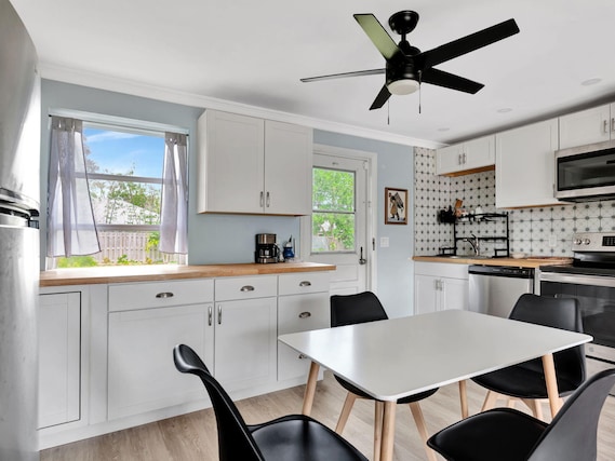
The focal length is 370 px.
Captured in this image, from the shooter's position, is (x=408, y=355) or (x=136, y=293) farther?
(x=136, y=293)

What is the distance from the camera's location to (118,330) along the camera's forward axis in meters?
2.30

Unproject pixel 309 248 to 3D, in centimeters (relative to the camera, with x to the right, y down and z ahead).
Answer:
(2, 18, 371)

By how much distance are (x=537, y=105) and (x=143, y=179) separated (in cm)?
345

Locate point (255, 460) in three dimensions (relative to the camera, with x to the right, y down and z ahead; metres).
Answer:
(-0.13, 0.57, 0.92)

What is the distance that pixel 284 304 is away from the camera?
2881 mm

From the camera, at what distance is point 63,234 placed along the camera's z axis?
8.91 feet

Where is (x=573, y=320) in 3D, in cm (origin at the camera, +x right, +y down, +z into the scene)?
(153, 52, 210)

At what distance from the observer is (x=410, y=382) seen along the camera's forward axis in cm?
119

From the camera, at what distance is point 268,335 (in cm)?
280

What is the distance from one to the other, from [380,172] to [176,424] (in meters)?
3.08

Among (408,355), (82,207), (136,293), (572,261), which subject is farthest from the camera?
(572,261)

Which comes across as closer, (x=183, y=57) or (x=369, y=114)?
(x=183, y=57)

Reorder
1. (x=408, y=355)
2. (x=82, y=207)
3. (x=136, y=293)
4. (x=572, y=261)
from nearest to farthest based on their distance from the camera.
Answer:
(x=408, y=355) < (x=136, y=293) < (x=82, y=207) < (x=572, y=261)

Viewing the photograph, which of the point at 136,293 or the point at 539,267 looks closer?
the point at 136,293

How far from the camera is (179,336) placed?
8.14 feet

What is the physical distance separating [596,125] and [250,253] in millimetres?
3102

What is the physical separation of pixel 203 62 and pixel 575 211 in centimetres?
352

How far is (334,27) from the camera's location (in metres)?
2.10

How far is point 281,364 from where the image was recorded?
9.39 ft

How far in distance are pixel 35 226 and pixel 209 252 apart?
6.44 ft

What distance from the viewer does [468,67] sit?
2557 mm

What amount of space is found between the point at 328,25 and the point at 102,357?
232 centimetres
